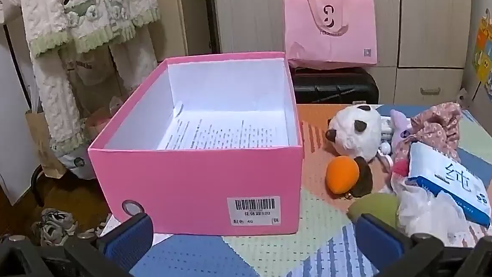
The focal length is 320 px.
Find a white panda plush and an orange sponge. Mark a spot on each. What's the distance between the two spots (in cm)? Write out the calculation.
White panda plush: pixel (354, 132), depth ≈ 38.7 cm
Orange sponge: pixel (343, 172), depth ≈ 35.1 cm
Difference across the image ≈ 5.4 cm
Depth difference = 38.7 - 35.1 = 3.6 cm
Total distance = sqrt(difference across the image^2 + depth difference^2) = sqrt(5.4^2 + 3.6^2) = 6.5 cm
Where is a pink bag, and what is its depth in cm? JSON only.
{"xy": [331, 30], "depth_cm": 98.2}
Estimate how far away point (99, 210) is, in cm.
129.7
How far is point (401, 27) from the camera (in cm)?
106.5
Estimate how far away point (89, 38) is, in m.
0.84
